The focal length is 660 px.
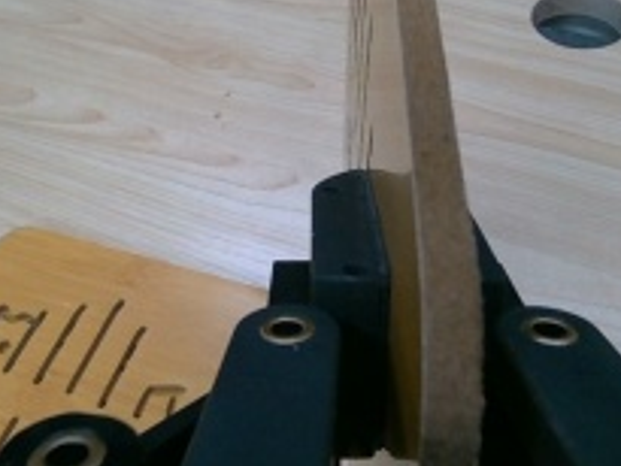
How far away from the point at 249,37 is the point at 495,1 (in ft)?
0.448

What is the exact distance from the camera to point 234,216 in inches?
11.68

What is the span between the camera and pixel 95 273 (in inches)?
11.07

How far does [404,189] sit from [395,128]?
0.034ft

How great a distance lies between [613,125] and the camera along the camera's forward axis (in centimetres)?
29.3

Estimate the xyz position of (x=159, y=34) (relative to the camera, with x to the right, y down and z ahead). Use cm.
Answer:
(-8.8, -11.5, 37.9)

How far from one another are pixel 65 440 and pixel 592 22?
0.367 metres

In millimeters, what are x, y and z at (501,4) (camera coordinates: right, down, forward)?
(104, -125, 351)

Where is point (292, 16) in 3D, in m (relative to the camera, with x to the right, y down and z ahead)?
(-0.010, -0.123, 0.370)

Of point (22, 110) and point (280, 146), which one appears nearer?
point (280, 146)

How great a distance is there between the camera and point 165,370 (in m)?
0.251

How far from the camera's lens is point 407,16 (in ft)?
0.281

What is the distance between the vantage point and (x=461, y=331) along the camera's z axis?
6.7 cm

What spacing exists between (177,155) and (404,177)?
25.5 cm

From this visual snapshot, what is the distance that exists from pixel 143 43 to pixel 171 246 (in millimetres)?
147

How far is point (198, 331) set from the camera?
10.19 inches

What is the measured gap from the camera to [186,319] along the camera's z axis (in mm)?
262

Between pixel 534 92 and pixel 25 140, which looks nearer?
pixel 534 92

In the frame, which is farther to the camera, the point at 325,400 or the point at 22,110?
the point at 22,110

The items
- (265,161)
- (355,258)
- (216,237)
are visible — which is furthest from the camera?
(265,161)

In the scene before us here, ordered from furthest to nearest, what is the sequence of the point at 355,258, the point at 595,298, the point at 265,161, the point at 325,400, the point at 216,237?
the point at 265,161 → the point at 216,237 → the point at 595,298 → the point at 355,258 → the point at 325,400

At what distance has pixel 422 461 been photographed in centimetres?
6.6
